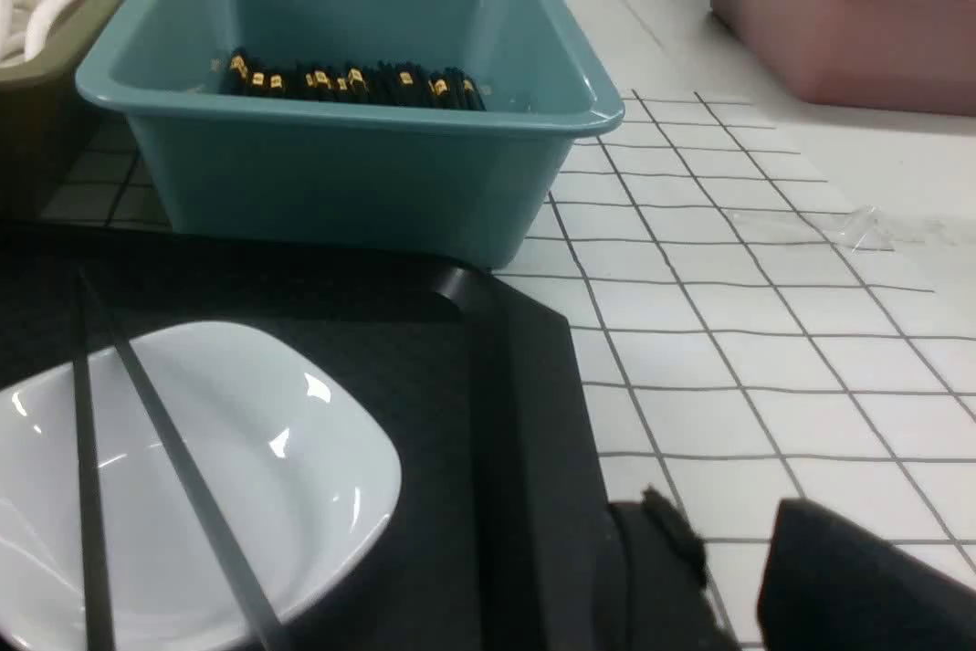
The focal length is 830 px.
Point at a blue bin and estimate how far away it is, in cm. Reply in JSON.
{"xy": [410, 179], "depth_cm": 36.7}
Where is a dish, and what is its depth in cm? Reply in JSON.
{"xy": [279, 432], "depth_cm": 28.7}
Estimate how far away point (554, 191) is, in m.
0.482
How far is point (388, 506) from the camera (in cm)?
25.1
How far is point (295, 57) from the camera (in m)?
0.595
